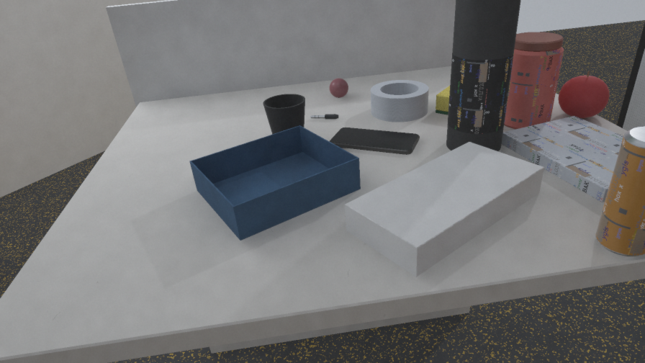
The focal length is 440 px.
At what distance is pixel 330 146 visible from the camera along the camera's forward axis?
67.5cm

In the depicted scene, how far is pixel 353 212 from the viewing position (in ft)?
1.742

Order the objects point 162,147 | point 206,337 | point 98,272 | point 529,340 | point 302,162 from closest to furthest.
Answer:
1. point 206,337
2. point 98,272
3. point 302,162
4. point 162,147
5. point 529,340

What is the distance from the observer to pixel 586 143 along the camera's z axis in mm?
671

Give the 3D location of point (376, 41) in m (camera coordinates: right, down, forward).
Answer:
(0.133, -0.348, 1.092)

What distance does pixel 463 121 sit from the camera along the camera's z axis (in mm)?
687

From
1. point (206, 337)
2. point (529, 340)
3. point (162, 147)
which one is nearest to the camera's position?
point (206, 337)

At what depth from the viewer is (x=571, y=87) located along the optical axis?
2.538 ft

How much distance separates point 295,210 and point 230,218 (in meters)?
0.087

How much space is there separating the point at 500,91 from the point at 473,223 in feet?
0.816

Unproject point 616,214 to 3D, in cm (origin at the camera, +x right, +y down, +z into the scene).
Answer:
(31.2, 3.6, 46.6)

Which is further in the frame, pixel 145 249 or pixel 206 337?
pixel 145 249

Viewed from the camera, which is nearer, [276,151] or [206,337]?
[206,337]

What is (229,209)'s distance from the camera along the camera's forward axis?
21.83 inches

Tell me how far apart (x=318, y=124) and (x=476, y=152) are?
0.344 metres

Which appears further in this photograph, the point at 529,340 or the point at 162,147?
the point at 529,340

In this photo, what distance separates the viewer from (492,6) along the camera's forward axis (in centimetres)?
59.3

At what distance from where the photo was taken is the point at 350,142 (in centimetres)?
77.2

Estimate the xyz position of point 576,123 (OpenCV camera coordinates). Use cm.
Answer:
(42.5, -9.7, 73.6)

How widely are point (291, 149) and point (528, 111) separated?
410 millimetres

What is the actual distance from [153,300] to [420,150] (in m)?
0.472

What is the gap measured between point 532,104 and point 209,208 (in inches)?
21.98

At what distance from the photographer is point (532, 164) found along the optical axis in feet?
1.928
